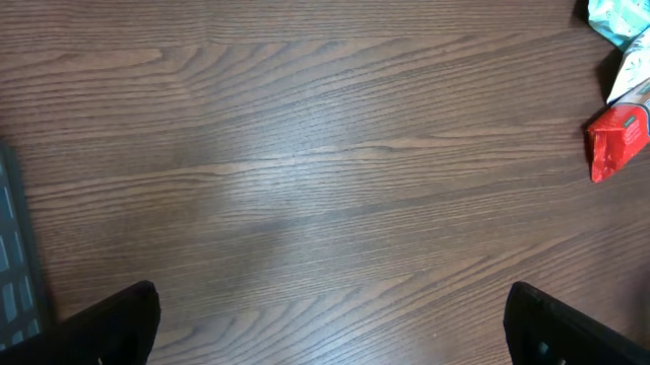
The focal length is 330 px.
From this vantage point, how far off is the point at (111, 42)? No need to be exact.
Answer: 0.32 m.
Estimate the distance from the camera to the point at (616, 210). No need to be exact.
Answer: 0.48 m.
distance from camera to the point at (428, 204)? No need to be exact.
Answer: 0.40 m.
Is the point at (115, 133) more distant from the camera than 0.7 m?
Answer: No.
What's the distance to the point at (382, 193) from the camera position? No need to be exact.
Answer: 0.39 m.
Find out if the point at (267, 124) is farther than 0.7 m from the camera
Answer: No.
